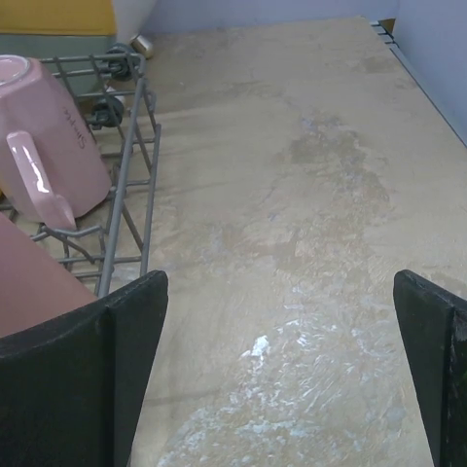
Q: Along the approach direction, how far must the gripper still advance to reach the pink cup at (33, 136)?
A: ~141 millimetres
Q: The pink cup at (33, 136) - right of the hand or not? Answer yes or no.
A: no
